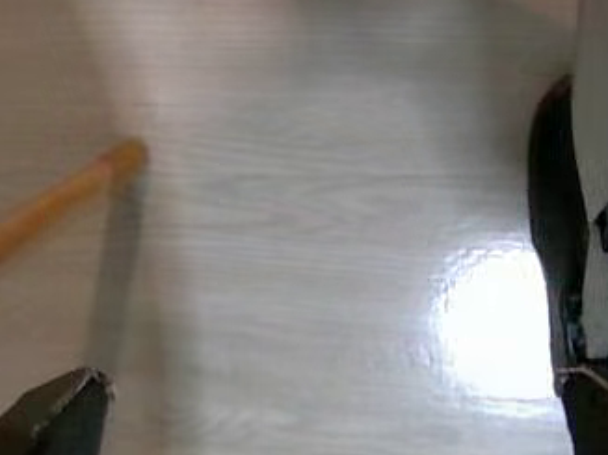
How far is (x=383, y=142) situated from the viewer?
51.6 cm

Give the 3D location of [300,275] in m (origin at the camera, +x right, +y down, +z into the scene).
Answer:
(-0.003, 0.035, 0.545)

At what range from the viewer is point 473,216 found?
51.3 centimetres

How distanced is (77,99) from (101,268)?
0.412 ft

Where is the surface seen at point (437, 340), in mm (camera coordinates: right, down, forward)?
(94, 80, 531)

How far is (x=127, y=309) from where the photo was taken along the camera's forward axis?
1.892 ft

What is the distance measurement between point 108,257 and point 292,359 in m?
0.160

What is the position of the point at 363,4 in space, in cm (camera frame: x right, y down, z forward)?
(3.8, -14.1, 50.1)

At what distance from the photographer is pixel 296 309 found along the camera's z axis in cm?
54.9

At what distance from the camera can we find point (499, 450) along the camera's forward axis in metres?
0.531

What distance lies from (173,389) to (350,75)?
26.9cm

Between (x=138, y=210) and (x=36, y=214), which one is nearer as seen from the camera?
(x=36, y=214)

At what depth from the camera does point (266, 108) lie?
52.9 centimetres

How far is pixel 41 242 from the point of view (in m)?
0.429

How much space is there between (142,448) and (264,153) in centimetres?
25.8

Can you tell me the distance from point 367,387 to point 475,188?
16.1 cm

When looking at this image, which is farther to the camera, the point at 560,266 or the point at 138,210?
the point at 138,210

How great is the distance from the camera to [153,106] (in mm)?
545

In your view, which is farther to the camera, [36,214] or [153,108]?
[153,108]

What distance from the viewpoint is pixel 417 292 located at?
52.9 cm

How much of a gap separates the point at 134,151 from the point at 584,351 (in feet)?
1.062
